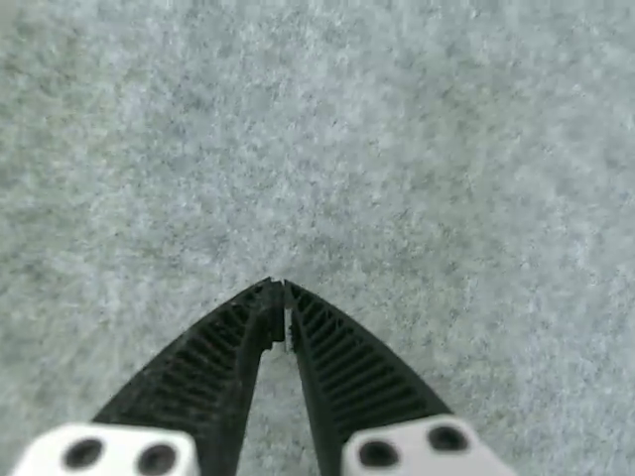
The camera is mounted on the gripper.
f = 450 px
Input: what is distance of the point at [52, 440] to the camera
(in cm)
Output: roughly 7.3 centimetres
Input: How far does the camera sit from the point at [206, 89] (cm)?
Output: roughly 14.6 centimetres
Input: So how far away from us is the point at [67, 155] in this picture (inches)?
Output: roughly 5.3 inches
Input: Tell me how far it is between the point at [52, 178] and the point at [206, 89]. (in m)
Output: roughly 0.054 metres
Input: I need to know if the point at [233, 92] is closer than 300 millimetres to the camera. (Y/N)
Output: Y
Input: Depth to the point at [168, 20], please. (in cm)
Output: roughly 14.3 centimetres
